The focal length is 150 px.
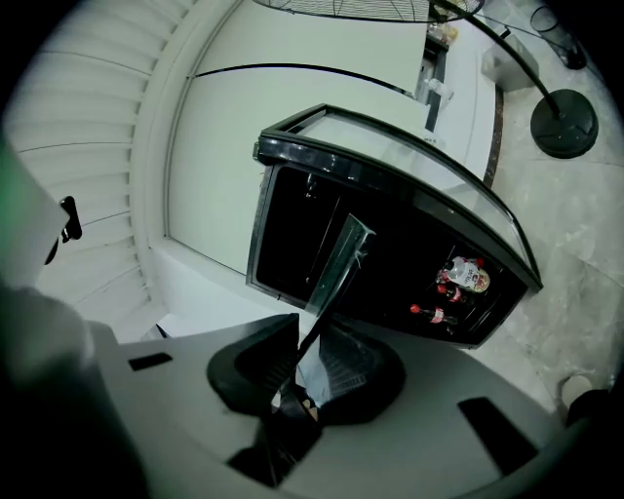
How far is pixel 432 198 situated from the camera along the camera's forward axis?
204 mm

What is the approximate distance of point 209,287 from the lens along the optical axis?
1175 mm

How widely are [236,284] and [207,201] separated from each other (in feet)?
2.588

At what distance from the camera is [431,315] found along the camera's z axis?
0.409 m

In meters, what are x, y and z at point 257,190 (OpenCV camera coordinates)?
(-0.398, -0.402, 1.003)

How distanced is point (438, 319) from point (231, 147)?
5.129 ft

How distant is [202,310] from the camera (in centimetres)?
134.2

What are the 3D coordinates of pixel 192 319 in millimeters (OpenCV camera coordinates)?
(-1571, 969, 1493)

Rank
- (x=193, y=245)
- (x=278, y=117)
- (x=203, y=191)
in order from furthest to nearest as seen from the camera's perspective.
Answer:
(x=193, y=245), (x=203, y=191), (x=278, y=117)

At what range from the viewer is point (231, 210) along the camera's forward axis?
109.8cm

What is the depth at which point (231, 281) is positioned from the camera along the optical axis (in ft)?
4.027

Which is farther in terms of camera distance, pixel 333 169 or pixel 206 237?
pixel 206 237

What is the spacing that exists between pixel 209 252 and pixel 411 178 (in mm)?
1655

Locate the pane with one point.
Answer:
(341,257)

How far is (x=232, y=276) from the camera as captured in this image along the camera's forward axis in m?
1.283

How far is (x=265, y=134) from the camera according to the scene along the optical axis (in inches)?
8.65

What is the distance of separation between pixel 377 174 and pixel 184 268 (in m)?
1.705

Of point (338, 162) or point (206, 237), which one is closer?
point (338, 162)
